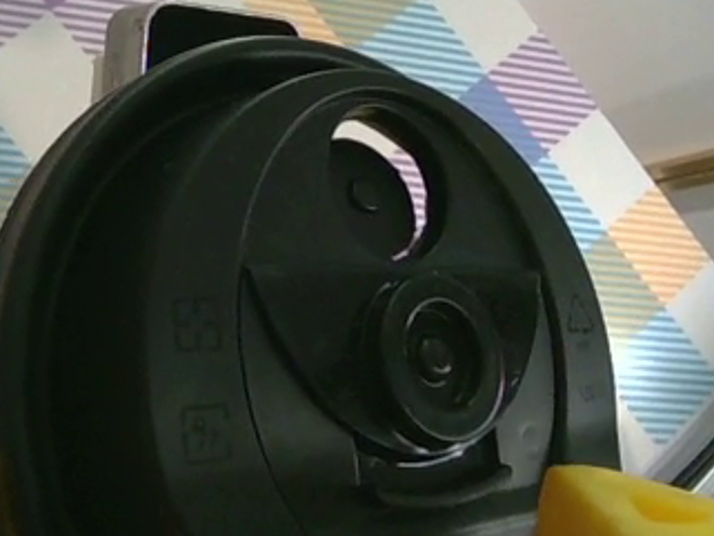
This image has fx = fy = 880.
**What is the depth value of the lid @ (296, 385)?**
It's roughly 0.091 m from the lens.

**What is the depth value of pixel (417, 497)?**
It's roughly 0.100 m from the lens.

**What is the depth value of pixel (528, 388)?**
It's roughly 0.118 m from the lens.

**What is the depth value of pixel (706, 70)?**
It's roughly 1.968 m from the lens.

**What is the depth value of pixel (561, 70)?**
It's roughly 0.789 m from the lens.

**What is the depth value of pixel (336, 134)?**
It's roughly 0.111 m from the lens.

